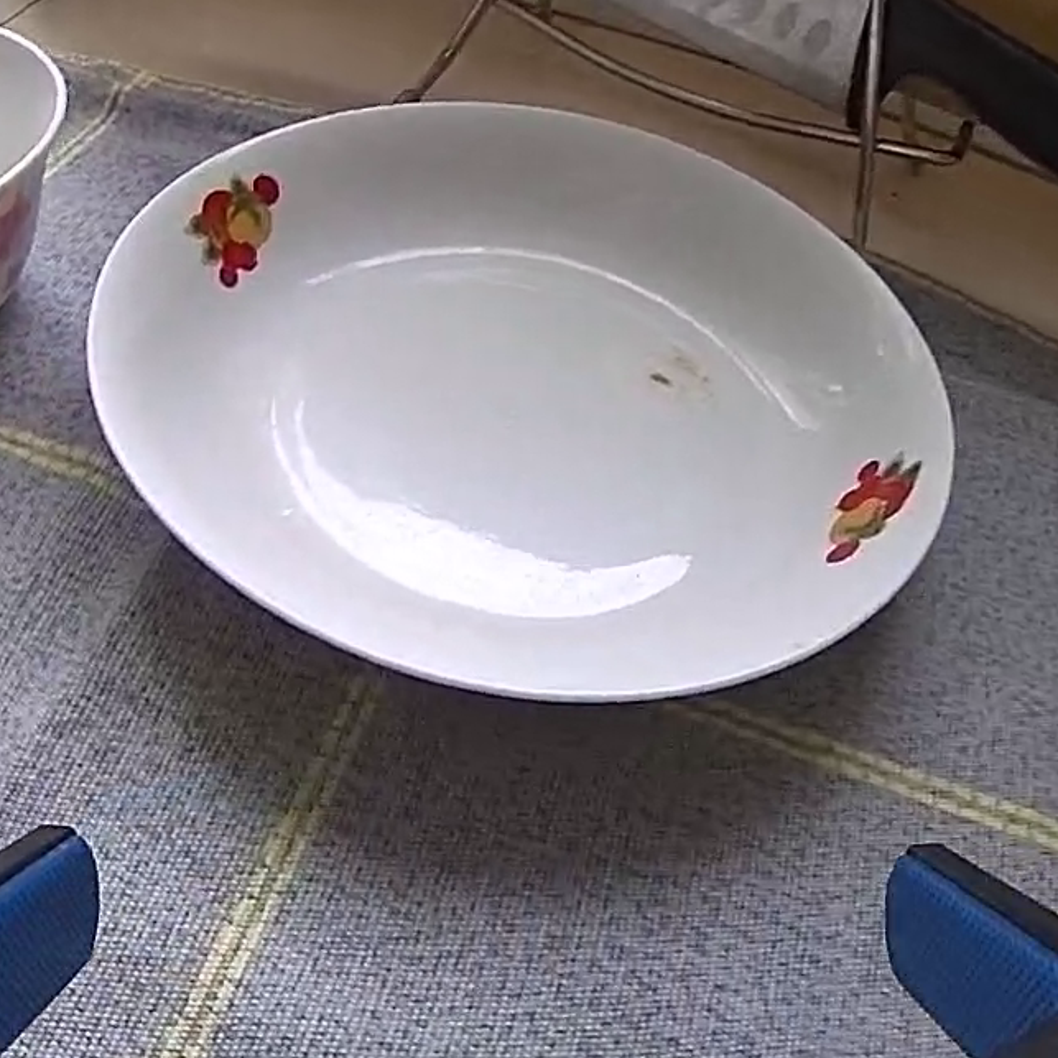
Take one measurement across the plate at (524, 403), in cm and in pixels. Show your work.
True span ≈ 17.2 cm
Edge pixels: (89, 323), (948, 479)
Span in pixels = √((948 − 89)² + (479 − 323)²) = 873 px
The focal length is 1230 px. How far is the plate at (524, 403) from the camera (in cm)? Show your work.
Distance from the camera = focal length × true span ÷ span in pixels = 1230 × 17.2 ÷ 873 = 24.2 cm
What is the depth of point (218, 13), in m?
0.389
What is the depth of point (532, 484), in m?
0.255
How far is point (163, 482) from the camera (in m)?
0.207
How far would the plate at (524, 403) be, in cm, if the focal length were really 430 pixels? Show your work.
Distance from the camera = focal length × true span ÷ span in pixels = 430 × 17.2 ÷ 873 = 8.5 cm
